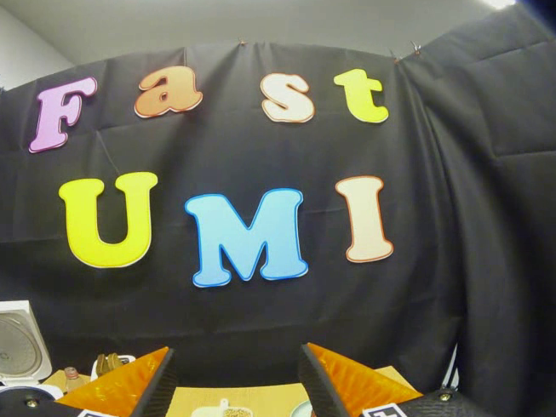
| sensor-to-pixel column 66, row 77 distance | 69.8 centimeters |
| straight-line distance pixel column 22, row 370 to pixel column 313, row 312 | 82.5 centimeters |
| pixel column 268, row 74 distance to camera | 90.5 centimeters |
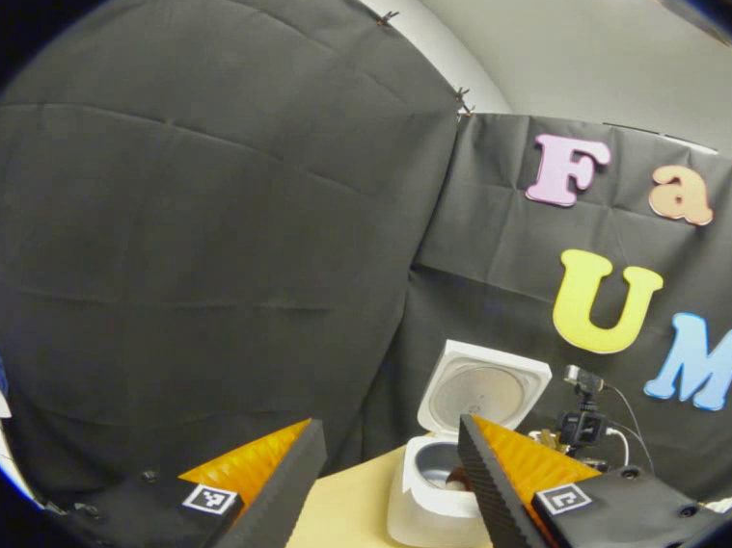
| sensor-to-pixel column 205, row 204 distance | 61.9 centimeters |
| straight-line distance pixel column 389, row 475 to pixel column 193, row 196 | 89.4 centimeters |
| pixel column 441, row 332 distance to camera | 112.9 centimeters |
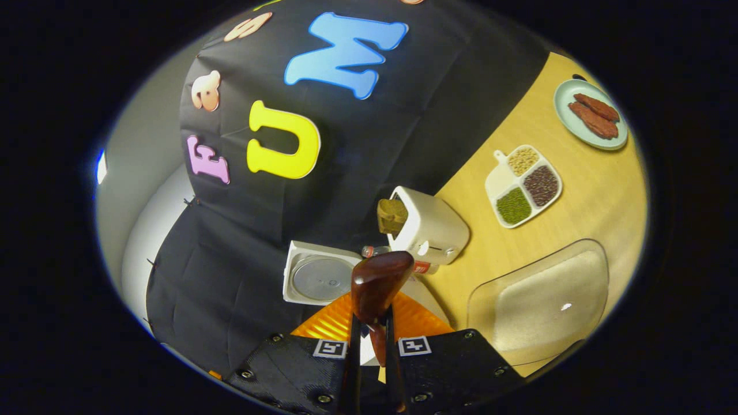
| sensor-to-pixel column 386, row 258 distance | 8.5 centimeters |
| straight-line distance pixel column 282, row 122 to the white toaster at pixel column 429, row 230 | 55.9 centimeters |
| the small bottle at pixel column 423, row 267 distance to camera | 44.0 centimeters |
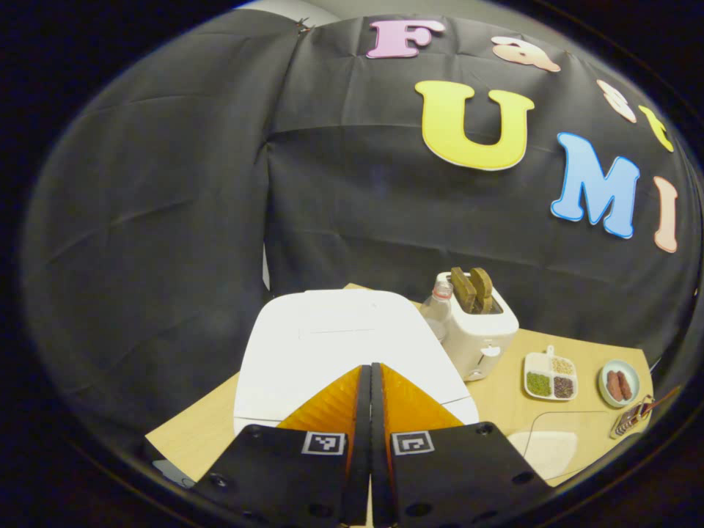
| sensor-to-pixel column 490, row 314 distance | 37.7 centimeters |
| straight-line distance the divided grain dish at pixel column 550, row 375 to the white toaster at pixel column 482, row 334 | 30.1 centimeters |
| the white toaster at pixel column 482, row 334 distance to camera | 34.8 centimeters |
